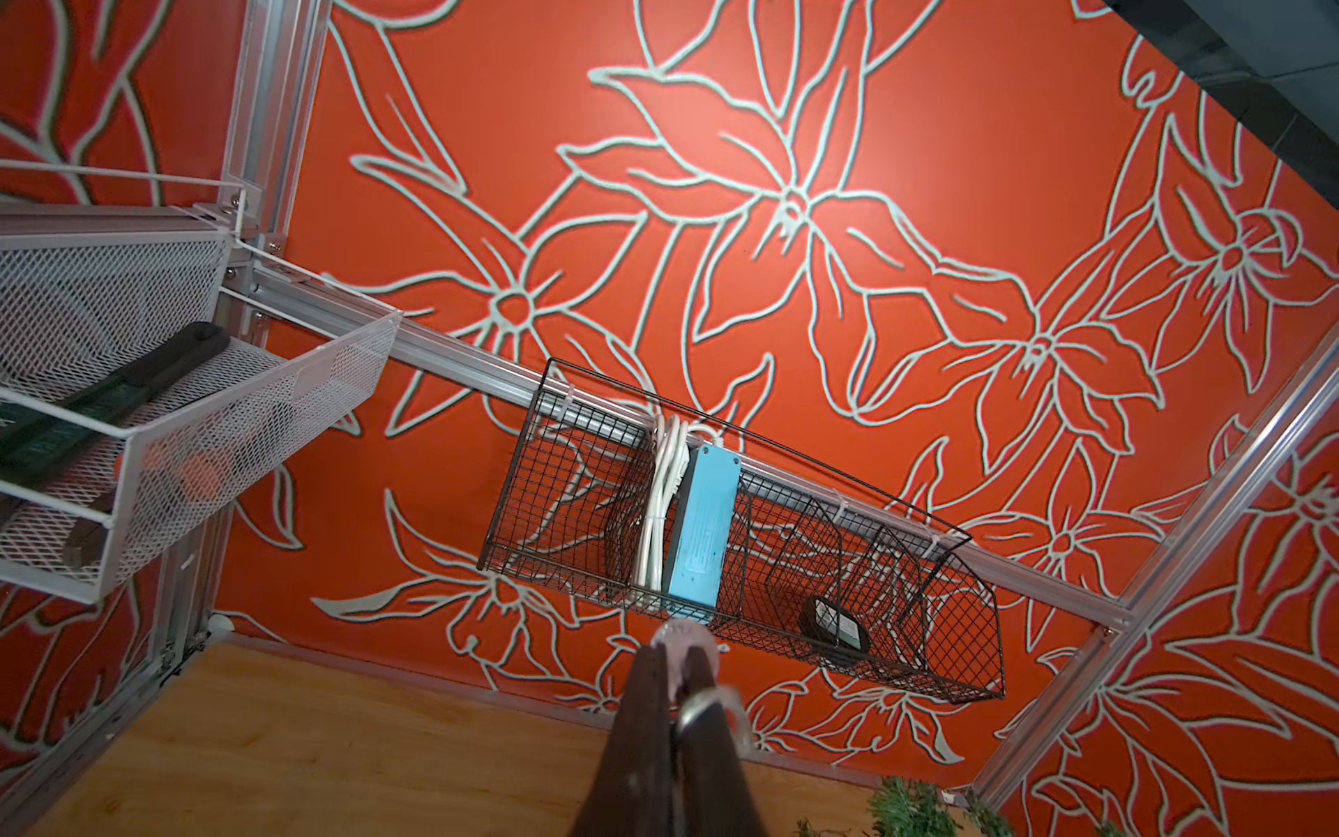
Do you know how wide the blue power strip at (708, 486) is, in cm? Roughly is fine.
In reality, the blue power strip at (708, 486) is 6 centimeters wide.
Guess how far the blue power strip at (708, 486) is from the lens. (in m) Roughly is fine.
The blue power strip at (708, 486) lies at roughly 0.47 meters from the camera.
